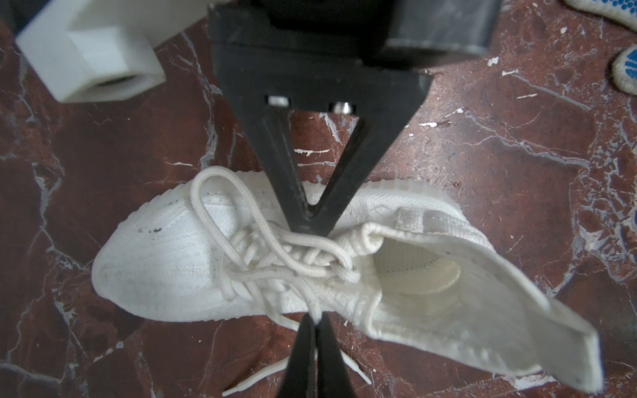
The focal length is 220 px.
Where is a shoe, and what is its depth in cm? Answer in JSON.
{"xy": [202, 257], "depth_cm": 14.4}
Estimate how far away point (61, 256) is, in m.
0.17
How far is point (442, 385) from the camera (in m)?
0.18
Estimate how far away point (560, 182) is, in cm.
17.3
